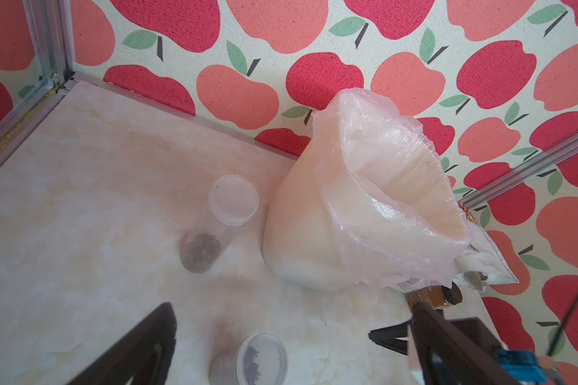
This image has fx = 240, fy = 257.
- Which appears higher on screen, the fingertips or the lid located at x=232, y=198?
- the lid located at x=232, y=198
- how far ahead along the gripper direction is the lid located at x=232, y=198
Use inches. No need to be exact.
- 7 in
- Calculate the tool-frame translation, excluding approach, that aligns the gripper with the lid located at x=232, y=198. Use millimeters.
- 68 mm to the left, 55 mm down
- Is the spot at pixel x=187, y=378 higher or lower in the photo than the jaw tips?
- lower
